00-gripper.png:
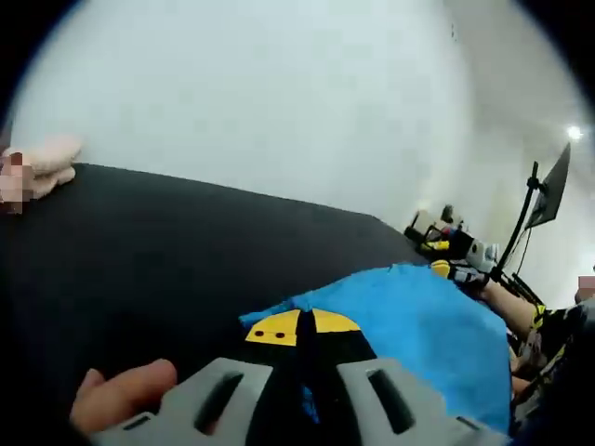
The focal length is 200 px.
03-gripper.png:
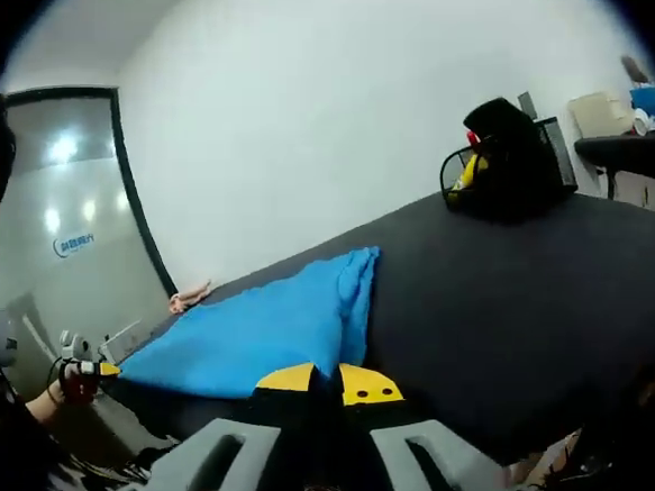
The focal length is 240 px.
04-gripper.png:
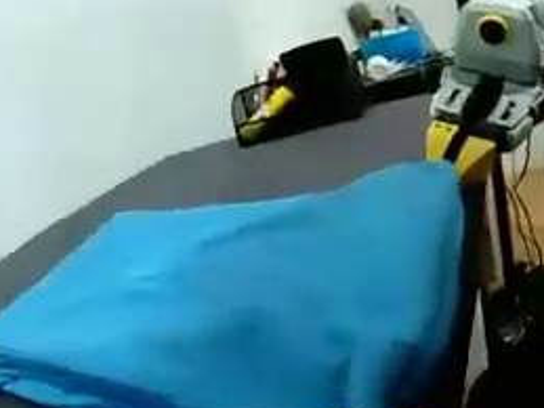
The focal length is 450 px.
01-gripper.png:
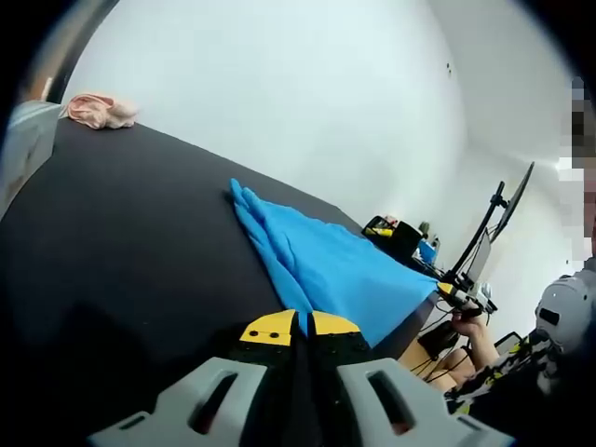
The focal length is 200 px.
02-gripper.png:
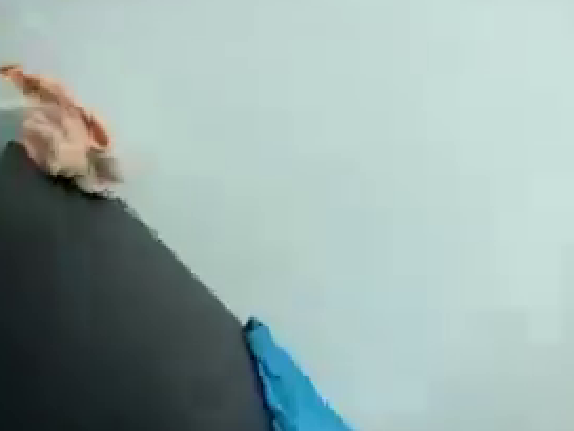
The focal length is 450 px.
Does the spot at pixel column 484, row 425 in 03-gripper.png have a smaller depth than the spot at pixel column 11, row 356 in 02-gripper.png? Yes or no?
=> Yes.
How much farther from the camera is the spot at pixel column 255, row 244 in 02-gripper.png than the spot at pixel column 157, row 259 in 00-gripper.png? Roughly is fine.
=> 54 centimeters.
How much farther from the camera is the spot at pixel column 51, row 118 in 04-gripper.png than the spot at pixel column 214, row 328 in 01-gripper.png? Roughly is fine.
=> 65 centimeters.
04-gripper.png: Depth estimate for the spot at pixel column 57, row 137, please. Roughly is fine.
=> 76 centimeters.
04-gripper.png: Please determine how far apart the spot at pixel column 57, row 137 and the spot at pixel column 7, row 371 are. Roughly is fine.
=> 63 centimeters.
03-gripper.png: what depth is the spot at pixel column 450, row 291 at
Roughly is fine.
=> 16 centimeters.
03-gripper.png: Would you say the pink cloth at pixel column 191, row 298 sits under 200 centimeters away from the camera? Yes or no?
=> Yes.
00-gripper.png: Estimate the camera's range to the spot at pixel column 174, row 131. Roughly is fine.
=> 30 centimeters.
